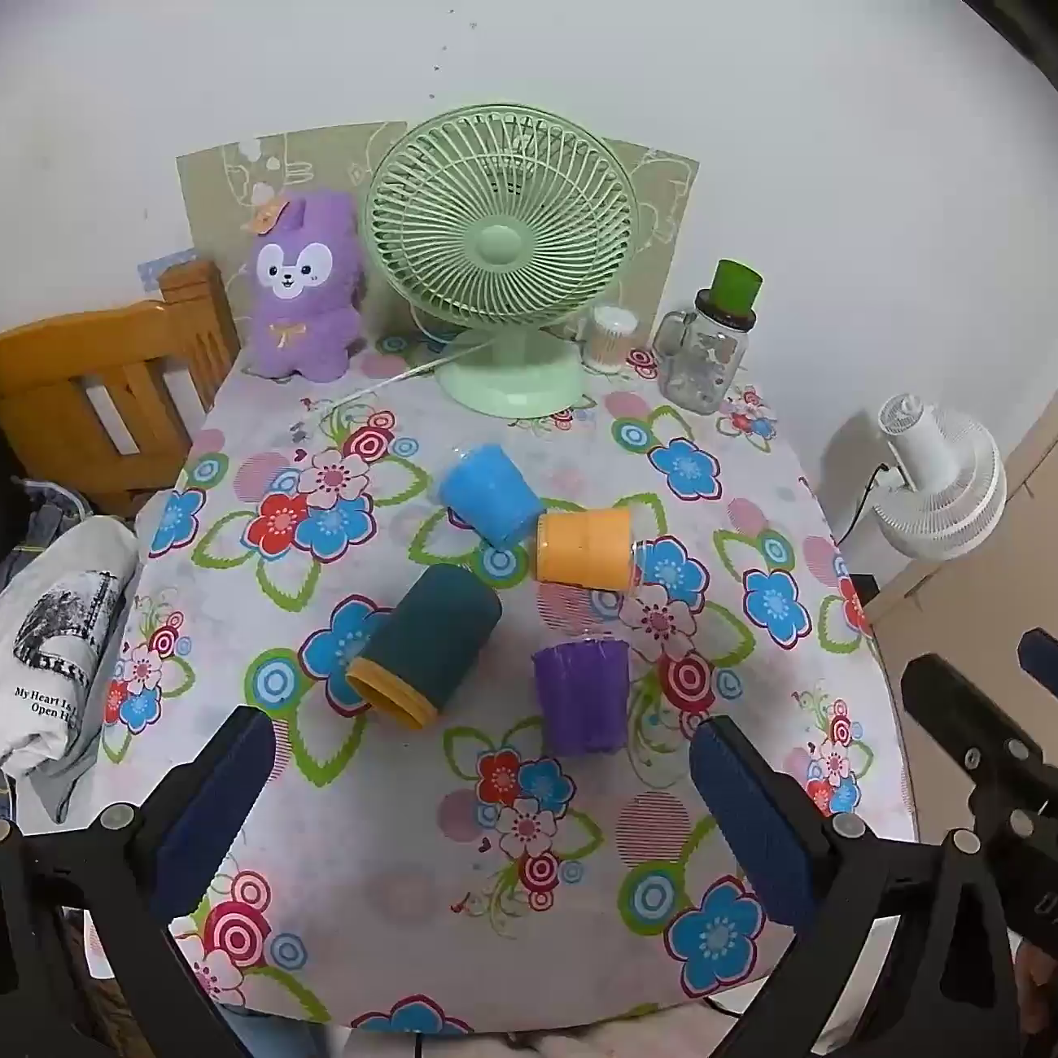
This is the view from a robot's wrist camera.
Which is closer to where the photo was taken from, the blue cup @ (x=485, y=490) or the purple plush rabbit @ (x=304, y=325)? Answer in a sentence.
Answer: It's the blue cup.
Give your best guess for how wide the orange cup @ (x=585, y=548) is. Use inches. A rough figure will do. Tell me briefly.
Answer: Just about 3 in.
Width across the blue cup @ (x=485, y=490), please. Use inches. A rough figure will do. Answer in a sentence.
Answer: That'd be about 3 in.
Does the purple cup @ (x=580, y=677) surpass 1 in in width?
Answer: Yes
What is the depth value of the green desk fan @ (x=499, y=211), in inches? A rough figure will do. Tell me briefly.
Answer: 12 in.
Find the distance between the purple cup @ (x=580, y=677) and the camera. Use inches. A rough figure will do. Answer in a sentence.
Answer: I'd say 12 in.
